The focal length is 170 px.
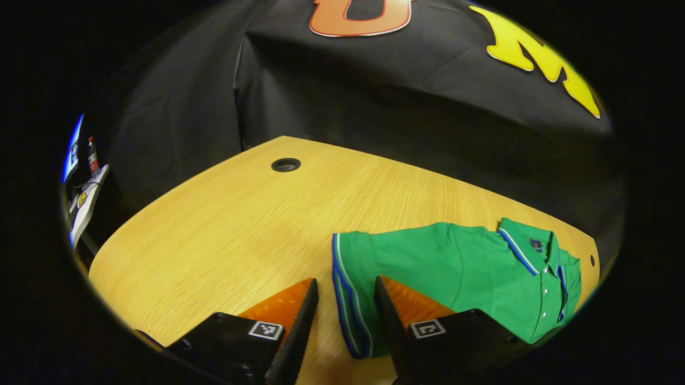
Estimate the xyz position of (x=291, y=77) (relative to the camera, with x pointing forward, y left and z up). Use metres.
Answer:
(0.369, 0.145, 0.387)

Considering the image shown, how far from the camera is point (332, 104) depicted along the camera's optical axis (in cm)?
38.6

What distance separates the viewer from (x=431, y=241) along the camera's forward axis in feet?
0.51

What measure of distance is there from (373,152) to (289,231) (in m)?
0.34

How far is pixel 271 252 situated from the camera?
13.8 centimetres

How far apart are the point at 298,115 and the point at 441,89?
1.271ft

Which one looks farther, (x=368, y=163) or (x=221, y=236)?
(x=368, y=163)

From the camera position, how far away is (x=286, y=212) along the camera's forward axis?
183mm

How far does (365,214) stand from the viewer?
7.42 inches

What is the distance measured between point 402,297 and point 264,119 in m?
0.61

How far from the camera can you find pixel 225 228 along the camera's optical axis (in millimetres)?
153

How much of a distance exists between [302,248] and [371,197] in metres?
0.11

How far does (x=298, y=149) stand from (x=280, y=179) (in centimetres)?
12.2

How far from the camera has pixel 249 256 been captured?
0.429 feet

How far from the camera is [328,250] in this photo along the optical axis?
0.15 meters

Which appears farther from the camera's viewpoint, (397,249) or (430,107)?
(430,107)

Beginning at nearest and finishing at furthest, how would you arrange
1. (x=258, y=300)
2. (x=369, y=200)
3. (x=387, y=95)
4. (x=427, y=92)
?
(x=258, y=300)
(x=369, y=200)
(x=427, y=92)
(x=387, y=95)

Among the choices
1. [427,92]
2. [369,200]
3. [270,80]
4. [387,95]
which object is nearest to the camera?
[369,200]

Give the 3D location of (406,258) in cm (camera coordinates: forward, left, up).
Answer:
(14.2, -6.1, -6.6)

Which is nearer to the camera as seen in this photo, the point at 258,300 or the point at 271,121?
the point at 258,300

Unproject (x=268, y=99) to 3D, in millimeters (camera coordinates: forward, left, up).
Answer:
(431, 234, 351)

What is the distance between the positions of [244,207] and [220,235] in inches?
2.00

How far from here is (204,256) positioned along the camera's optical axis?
119 mm
